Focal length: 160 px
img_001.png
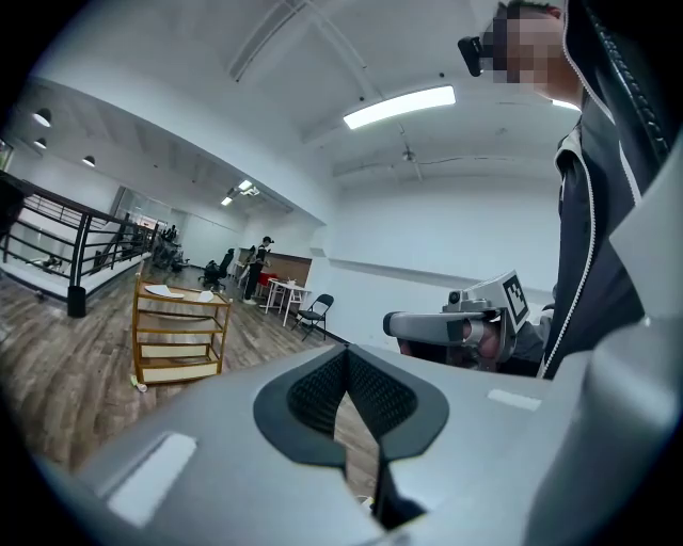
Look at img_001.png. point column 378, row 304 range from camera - 2.5 m.
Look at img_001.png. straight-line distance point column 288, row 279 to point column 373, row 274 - 2.3 m.
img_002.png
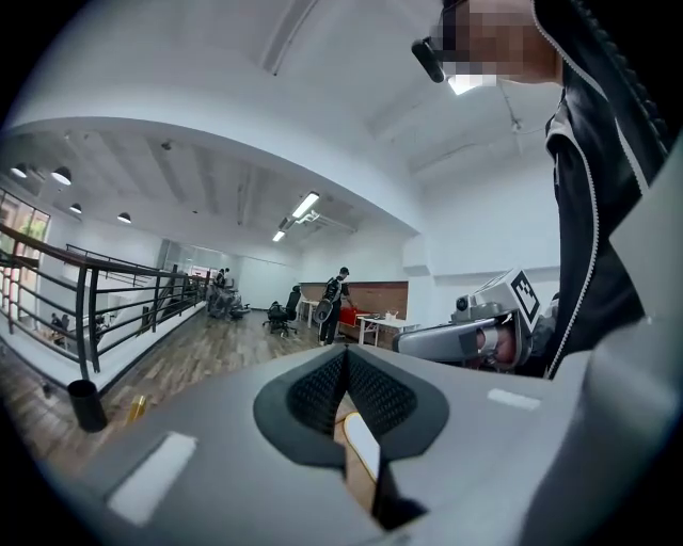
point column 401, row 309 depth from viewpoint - 2.8 m.
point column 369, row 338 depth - 3.1 m.
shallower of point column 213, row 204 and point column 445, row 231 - Point column 445, row 231.
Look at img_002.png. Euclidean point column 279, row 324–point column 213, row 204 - 4.4 m.
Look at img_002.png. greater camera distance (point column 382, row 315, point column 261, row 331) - Point column 261, row 331.
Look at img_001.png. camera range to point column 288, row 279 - 4.0 m.
